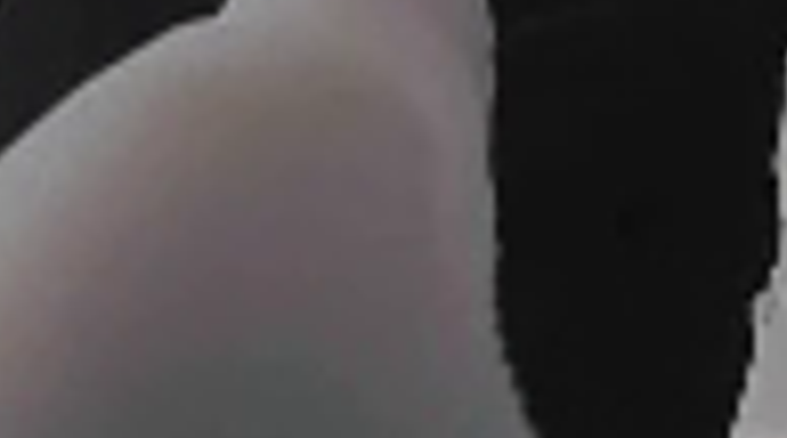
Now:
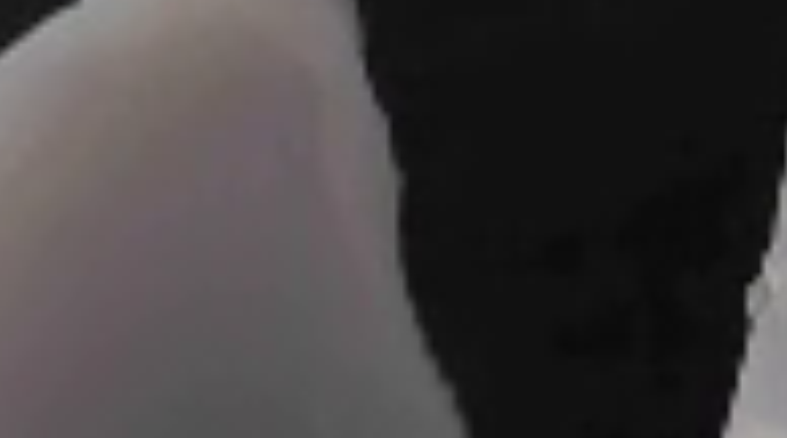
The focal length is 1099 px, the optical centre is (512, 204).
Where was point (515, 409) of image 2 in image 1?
[646, 378]
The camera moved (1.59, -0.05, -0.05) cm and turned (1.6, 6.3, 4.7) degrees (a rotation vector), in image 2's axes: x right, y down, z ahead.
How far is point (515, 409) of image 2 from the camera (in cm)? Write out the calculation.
Same point in image 1: (646, 378)
Lens distortion: too large to triangulate
Depth ≈ 74.7 cm
